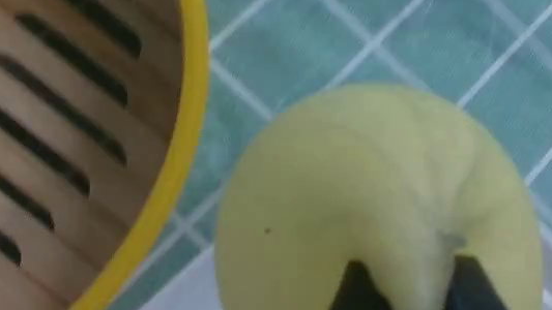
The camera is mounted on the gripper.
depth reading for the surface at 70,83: 29 cm.
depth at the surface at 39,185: 29 cm.
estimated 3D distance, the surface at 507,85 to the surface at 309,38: 8 cm.
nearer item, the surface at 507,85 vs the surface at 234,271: The surface at 234,271.
